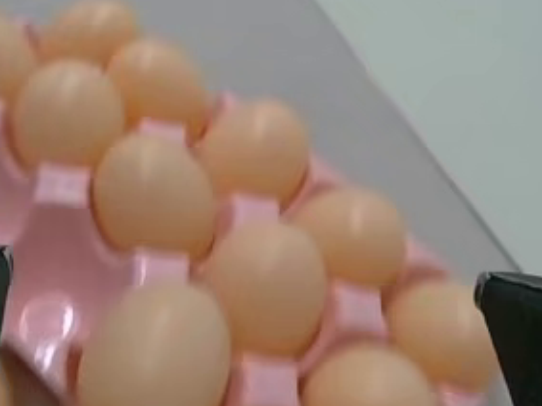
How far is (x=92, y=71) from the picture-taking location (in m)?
0.260

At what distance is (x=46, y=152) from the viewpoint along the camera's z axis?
9.68 inches

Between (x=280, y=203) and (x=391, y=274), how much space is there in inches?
1.79

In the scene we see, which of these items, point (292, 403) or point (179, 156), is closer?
point (292, 403)

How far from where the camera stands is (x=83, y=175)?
0.789 ft

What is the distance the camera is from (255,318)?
216 mm

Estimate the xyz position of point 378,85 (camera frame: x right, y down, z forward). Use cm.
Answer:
(5.4, -6.0, 39.9)

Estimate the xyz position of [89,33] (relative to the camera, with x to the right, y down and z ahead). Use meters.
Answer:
(-0.070, -0.066, 0.291)

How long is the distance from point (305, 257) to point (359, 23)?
25.0 cm

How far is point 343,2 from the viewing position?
458 millimetres

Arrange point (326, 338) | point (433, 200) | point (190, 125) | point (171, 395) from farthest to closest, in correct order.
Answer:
1. point (433, 200)
2. point (190, 125)
3. point (326, 338)
4. point (171, 395)

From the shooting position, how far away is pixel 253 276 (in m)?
0.218

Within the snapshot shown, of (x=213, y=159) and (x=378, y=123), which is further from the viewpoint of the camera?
(x=378, y=123)

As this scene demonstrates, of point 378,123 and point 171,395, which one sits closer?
point 171,395

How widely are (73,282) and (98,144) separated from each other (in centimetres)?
4.8

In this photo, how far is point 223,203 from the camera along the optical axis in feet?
0.838

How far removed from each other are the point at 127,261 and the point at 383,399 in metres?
0.084

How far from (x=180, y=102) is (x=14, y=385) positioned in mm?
118

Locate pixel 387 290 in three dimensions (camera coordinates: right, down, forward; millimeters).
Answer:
(38, 29, 256)

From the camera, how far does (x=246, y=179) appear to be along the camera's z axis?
26.3 cm

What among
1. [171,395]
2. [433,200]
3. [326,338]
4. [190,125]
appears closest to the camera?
[171,395]

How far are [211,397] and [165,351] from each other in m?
0.017

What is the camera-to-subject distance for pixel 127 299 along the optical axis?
198 mm
